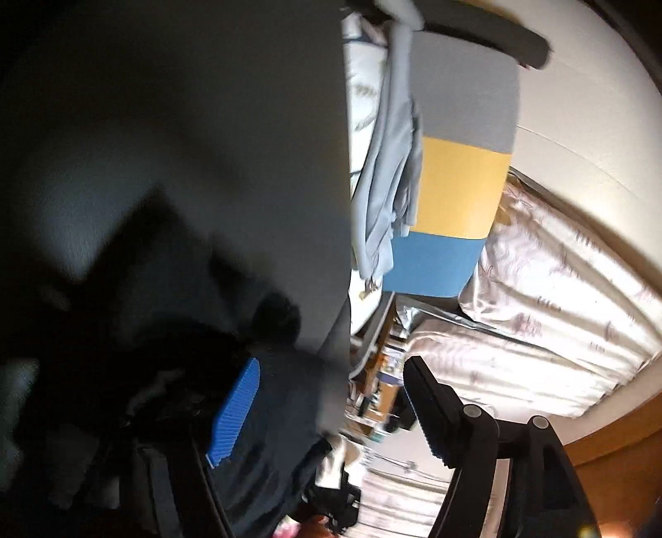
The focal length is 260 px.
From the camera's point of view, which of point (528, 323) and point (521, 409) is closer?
point (528, 323)

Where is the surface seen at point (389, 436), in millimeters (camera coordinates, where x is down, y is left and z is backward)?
(1986, -786, -2971)

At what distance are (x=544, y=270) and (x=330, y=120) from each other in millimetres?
1250

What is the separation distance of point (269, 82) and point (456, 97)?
78.4 centimetres

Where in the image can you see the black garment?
(124,373)

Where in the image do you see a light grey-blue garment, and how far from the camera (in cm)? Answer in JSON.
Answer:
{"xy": [389, 174], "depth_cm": 62.9}

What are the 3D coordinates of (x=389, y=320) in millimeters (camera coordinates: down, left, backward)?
(201, -375, -1604)

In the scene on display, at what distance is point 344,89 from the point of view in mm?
198

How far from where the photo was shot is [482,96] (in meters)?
0.53

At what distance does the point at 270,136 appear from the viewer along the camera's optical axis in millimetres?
141

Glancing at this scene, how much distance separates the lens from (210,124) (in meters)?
0.10

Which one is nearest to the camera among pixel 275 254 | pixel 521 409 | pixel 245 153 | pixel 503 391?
pixel 245 153

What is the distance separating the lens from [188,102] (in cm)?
7.8

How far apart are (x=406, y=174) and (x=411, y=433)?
3332mm

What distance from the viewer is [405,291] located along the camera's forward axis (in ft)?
4.03

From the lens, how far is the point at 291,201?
0.625 ft

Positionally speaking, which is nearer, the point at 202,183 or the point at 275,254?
the point at 202,183

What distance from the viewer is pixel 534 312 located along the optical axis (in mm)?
1053

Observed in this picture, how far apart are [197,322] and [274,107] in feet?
0.46
